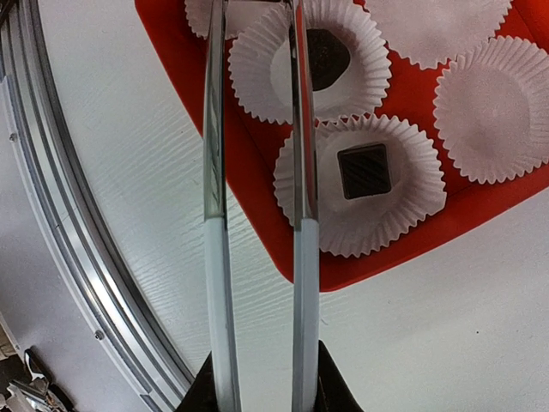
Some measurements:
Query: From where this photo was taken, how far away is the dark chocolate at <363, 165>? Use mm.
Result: About 143 millimetres.
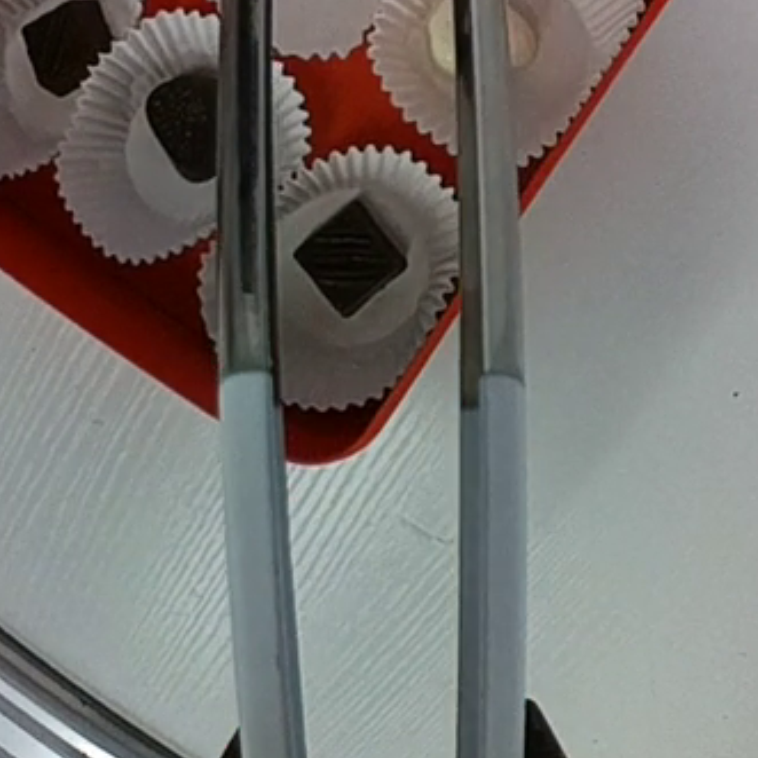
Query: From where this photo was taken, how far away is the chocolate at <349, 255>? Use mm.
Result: About 238 millimetres.
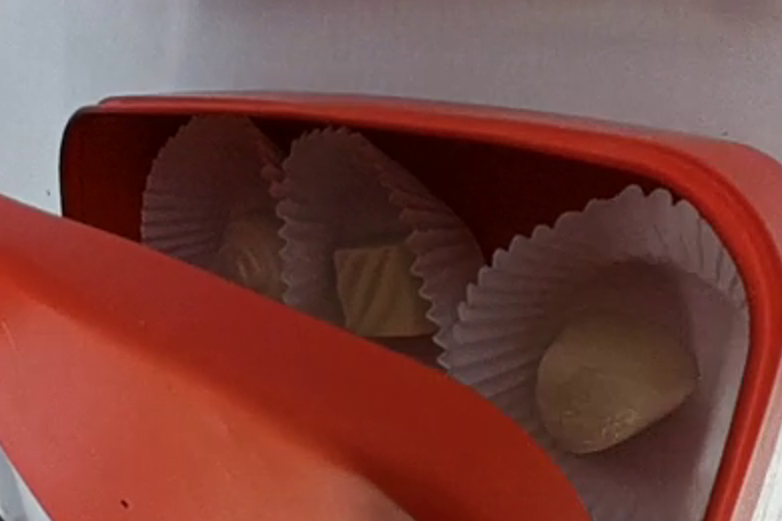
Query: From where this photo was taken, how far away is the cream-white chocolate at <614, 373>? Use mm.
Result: About 141 millimetres.
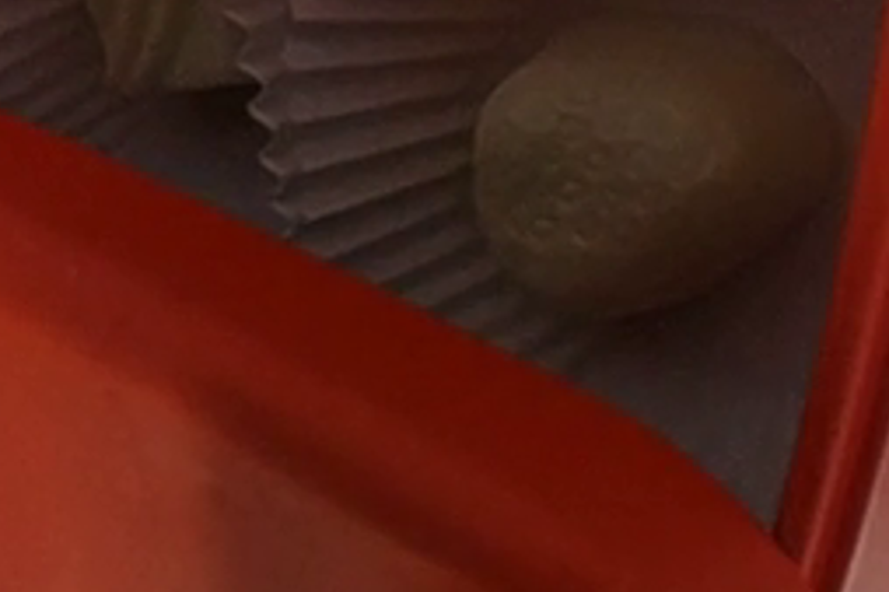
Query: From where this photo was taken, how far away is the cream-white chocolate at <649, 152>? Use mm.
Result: About 105 millimetres.
